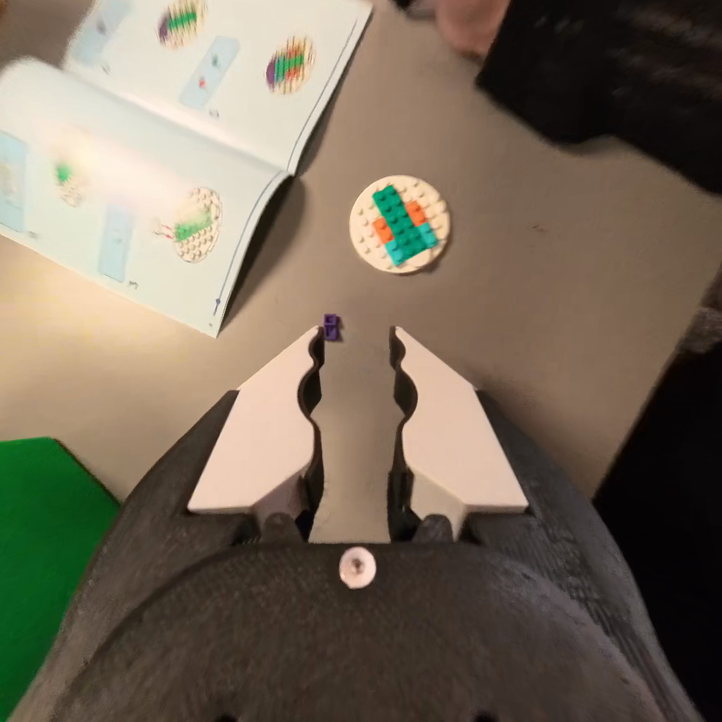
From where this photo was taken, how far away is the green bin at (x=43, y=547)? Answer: ~5.6 in
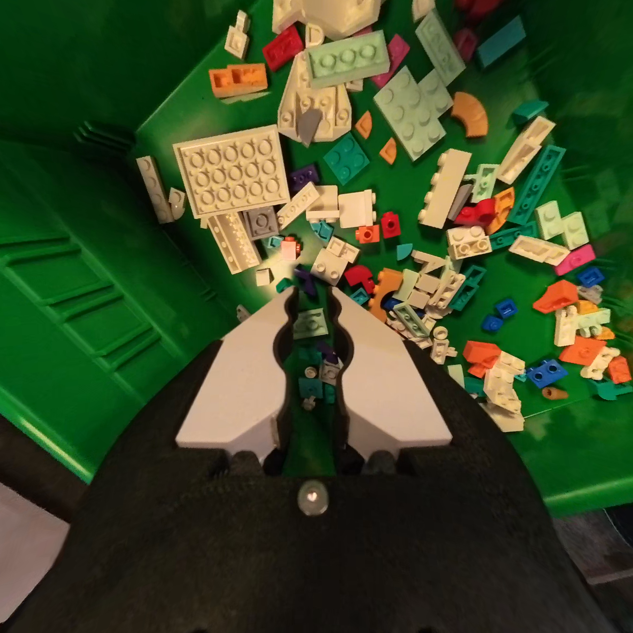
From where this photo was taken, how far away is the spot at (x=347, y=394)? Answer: ~3.0 in
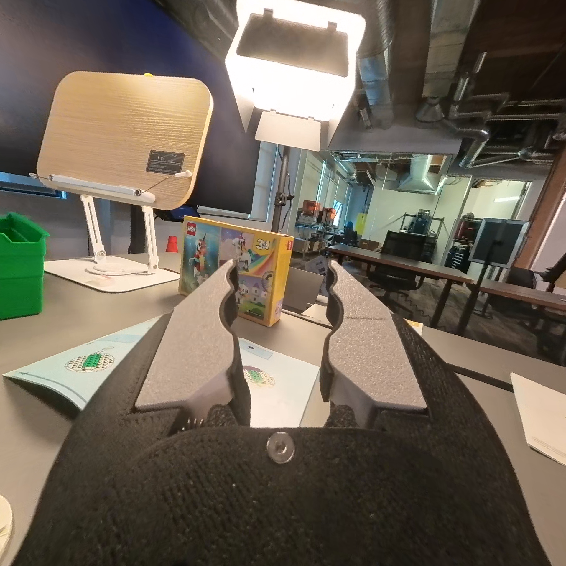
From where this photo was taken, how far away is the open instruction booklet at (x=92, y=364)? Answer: ~8.1 in
